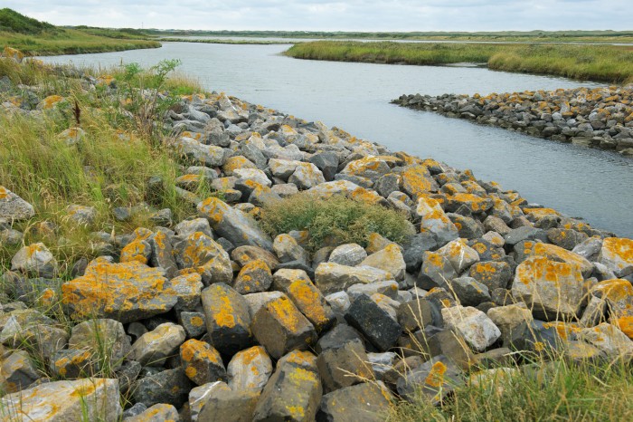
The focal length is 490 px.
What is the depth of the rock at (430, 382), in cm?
280.9
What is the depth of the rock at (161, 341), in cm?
324.6
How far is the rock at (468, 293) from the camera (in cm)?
422.7
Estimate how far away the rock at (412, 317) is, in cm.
363.3
